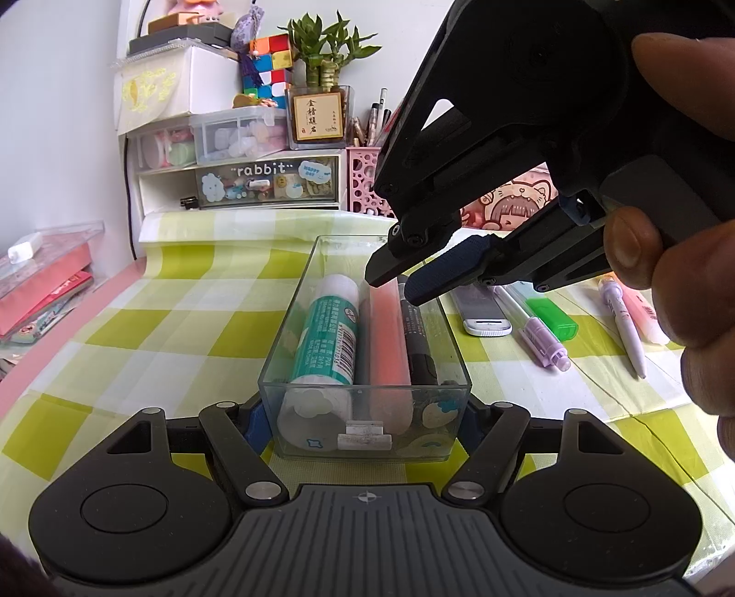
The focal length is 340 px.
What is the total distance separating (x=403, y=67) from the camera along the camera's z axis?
37.0 centimetres

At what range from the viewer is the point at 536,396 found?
0.16 metres

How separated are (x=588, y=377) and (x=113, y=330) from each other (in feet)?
1.07

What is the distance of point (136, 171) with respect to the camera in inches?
11.11

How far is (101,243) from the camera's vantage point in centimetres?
44.0

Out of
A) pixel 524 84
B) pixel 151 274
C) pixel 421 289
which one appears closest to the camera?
pixel 524 84

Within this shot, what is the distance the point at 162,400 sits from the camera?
152 mm

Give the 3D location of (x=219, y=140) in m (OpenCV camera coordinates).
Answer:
(-0.137, -0.158, 0.273)

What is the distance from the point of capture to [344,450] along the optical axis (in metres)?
0.12

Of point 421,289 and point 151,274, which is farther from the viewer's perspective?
point 151,274

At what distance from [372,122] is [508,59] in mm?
364

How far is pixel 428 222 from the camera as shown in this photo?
0.12 m

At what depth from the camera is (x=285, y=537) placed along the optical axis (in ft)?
0.15

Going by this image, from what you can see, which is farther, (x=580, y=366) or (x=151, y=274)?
(x=151, y=274)

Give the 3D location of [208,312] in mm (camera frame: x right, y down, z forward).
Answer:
(-115, 2, 233)

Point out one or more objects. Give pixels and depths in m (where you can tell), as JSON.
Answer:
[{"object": "clear rectangular plastic box", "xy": [293, 317]}, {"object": "teal-and-white glue stick", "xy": [328, 335]}, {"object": "black marker", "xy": [417, 339]}, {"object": "lilac pen", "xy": [537, 329], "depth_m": 0.194}, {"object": "pink highlighter pen", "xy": [387, 339]}]

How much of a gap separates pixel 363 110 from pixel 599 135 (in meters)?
0.41

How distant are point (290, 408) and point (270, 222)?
0.739 ft
